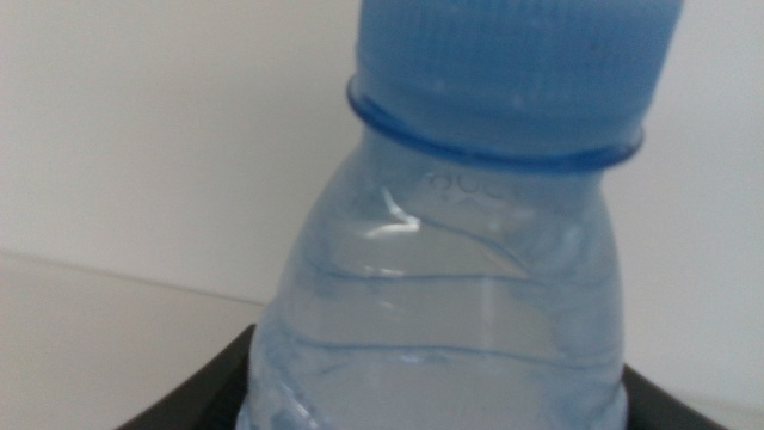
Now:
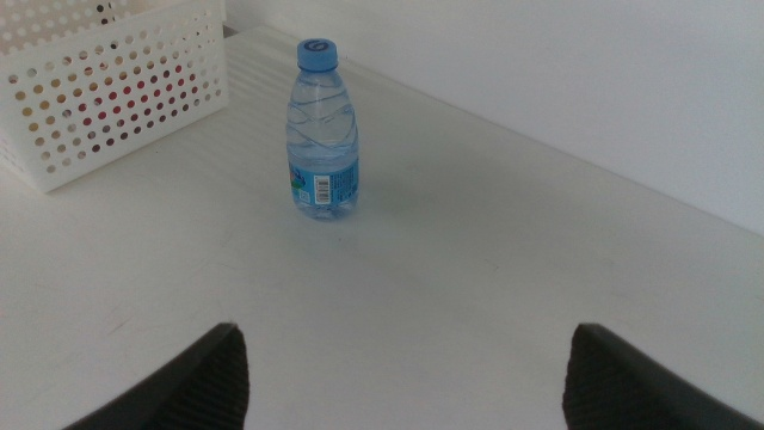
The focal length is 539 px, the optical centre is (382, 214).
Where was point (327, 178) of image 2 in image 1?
out of view
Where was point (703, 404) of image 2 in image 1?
on the gripper
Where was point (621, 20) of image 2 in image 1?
[341, 124]
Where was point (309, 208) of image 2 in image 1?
out of view
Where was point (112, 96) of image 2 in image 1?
out of view
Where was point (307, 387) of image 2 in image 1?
out of view
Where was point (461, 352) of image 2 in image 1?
out of view
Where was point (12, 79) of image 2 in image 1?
out of view
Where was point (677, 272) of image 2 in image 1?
out of view
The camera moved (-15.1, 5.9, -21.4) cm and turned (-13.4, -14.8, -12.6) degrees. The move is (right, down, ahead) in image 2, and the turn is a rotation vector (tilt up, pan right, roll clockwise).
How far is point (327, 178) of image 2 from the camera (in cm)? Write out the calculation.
Match in image 1: out of view, so can't triangulate
Depth by eye ≈ 48.0 cm
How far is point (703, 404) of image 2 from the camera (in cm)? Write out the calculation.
Match in image 1: it moves with the camera, so can't triangulate
Depth by eye ≈ 8.3 cm
